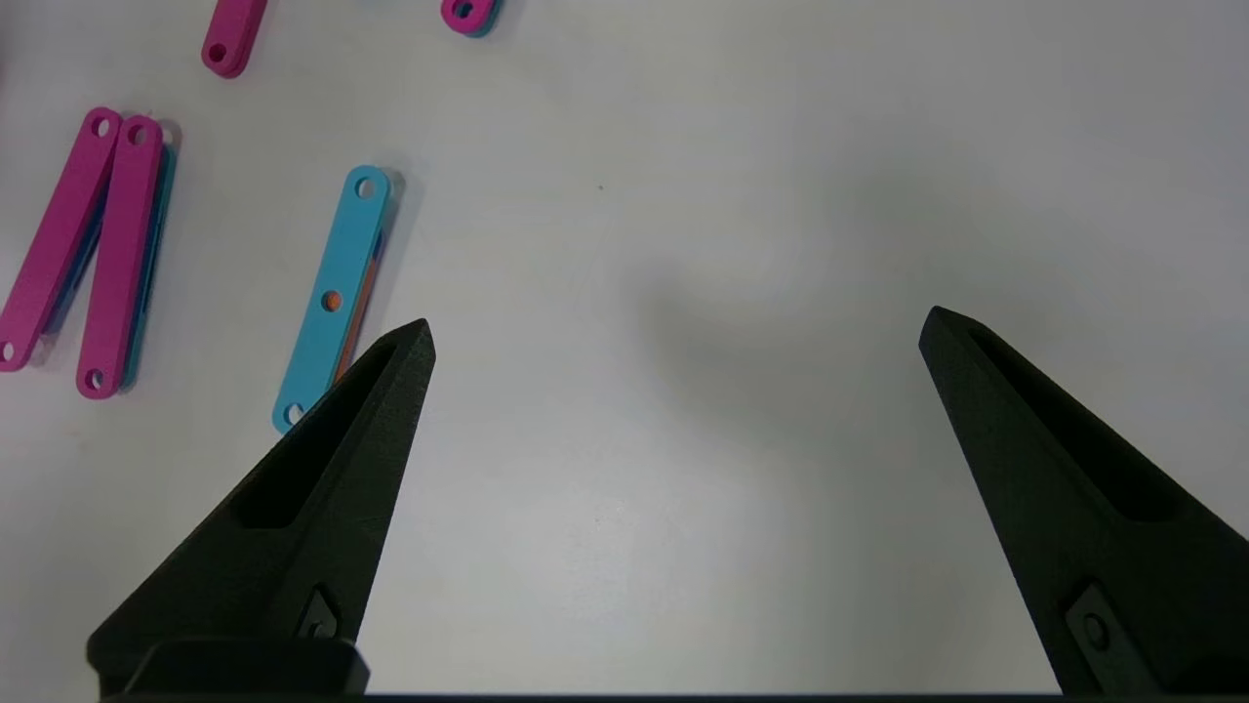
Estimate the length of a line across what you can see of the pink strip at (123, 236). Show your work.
Physical size ~ 12.8 cm
Edge pixels: (97, 398), (144, 117)
Size in pixels = sqrt((144 - 97)**2 + (398 - 117)**2) = 285 px
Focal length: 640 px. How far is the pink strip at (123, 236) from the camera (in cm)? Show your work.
Depth = focal length * physical size / size in pixels = 640 * 12.8 / 285 = 28.7 cm
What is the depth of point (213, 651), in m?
0.061
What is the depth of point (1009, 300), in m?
0.241
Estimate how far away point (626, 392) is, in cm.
25.8
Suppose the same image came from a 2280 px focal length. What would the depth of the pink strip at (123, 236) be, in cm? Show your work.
Depth = focal length * physical size / size in pixels = 2280 * 12.8 / 285 = 102.4 cm
